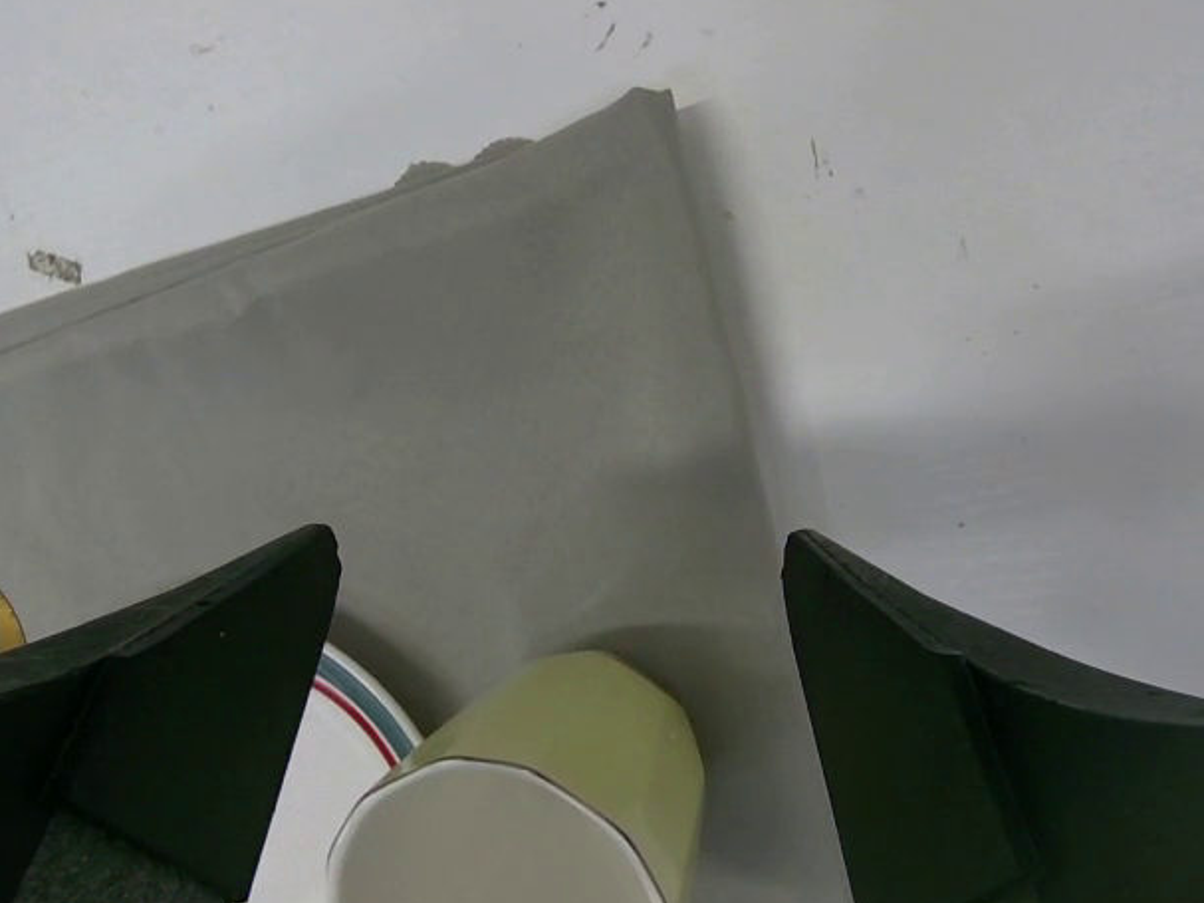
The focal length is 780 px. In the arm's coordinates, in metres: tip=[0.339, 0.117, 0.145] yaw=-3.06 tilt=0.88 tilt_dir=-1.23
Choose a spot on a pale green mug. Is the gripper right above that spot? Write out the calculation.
Pale green mug: pixel (552, 773)
Where the gripper would land: (671, 496)
Gap right in the picture ≈ -0.006 m
Gap up in the picture ≈ -0.053 m
Picture right, in the arm's axes = (cos(yaw), sin(yaw)) = (cos(-3.06), sin(-3.06)) = (-0.997, -0.082)
Picture up, in the arm's axes = (-sin(yaw), cos(yaw)) = (0.082, -0.997)
Move = gap right × picture right + gap up × picture up = -0.006 × (-0.997, -0.082) + (-0.053) × (0.082, -0.997) = (0.002, 0.053) m
Goal = tip + move = (0.339, 0.117) + (0.002, 0.053) = (0.341, 0.170) m
Length of the move = √(0.002² + 0.053²) = 0.053 m
Lined up (within 0.02 m)? 0.053 ≥ 0.02, so no
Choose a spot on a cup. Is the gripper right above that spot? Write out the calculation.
Cup: pixel (590, 739)
Where the gripper would land: (671, 496)
Gap right in the picture ≈ -0.005 m
Gap up in the picture ≈ -0.055 m
Picture right, in the arm's axes = (cos(yaw), sin(yaw)) = (cos(-3.06), sin(-3.06)) = (-0.997, -0.082)
Picture up, in the arm's axes = (-sin(yaw), cos(yaw)) = (0.082, -0.997)
Move = gap right × picture right + gap up × picture up = -0.005 × (-0.997, -0.082) + (-0.055) × (0.082, -0.997) = (0.000, 0.055) m
Goal = tip + move = (0.339, 0.117) + (0.000, 0.055) = (0.339, 0.172) m
Length of the move = √(0.000² + 0.055²) = 0.055 m
Lined up (within 0.02 m)? 0.055 ≥ 0.02, so no
